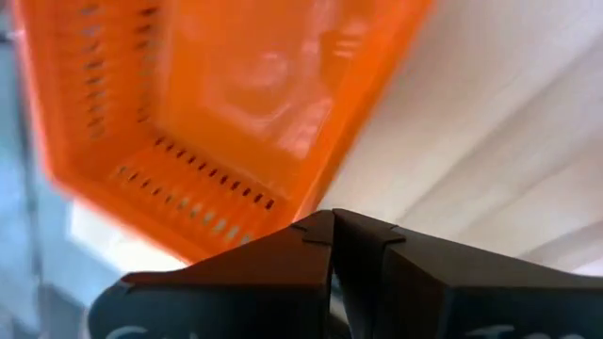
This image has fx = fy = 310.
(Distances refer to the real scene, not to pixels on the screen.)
| pixel (254, 224) / pixel (282, 122) distance | 6 centimeters |
| proximity winner pixel (555, 137) vs pixel (254, 224) | pixel (555, 137) |
| camera-to-pixel (446, 127) distance | 13 centimeters |
| nearest to cam (pixel (551, 131)|pixel (301, 323)) | pixel (301, 323) |
| distance from camera to pixel (282, 122) | 15 centimeters |
| measured depth of pixel (554, 169) | 12 centimeters |
